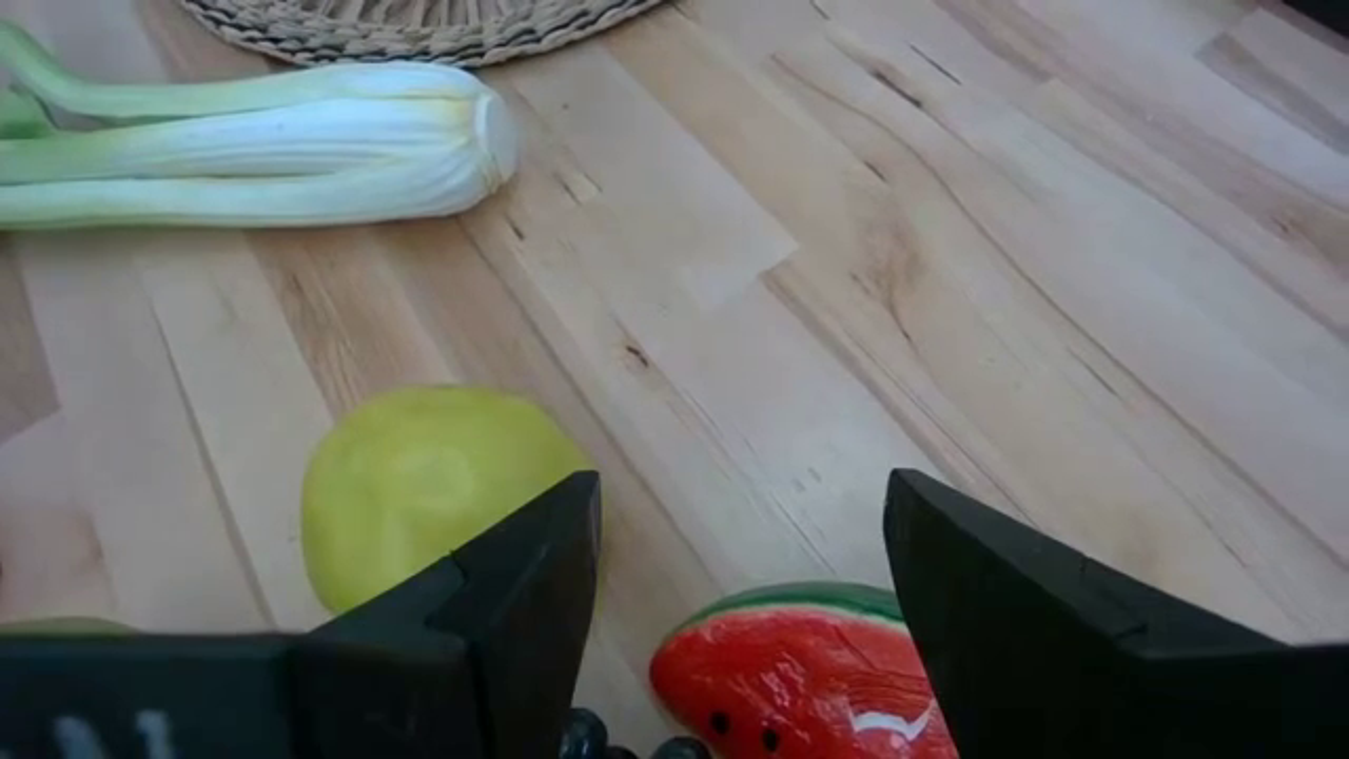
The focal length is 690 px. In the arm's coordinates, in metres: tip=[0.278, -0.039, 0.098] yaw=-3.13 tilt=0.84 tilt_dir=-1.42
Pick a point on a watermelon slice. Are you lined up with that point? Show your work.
Watermelon slice: pixel (812, 675)
Where the gripper would land if lowered vertically: (772, 588)
Error right in the picture ≈ 0.009 m
Error up in the picture ≈ -0.021 m
Picture right, in the arm's axes = (cos(yaw), sin(yaw)) = (cos(-3.13), sin(-3.13)) = (-1.000, -0.012)
Picture up, in the arm's axes = (-sin(yaw), cos(yaw)) = (0.012, -1.000)
Move = error right × picture right + error up × picture up = 0.009 × (-1.000, -0.012) + (-0.021) × (0.012, -1.000) = (-0.009, 0.021) m
New position = tip + move = (0.278, -0.039) + (-0.009, 0.021) = (0.269, -0.018) m
Distance to move = √((-0.009)² + 0.021²) = 0.023 m
Lined up (within 0.02 m)? 0.023 ≥ 0.02, so no
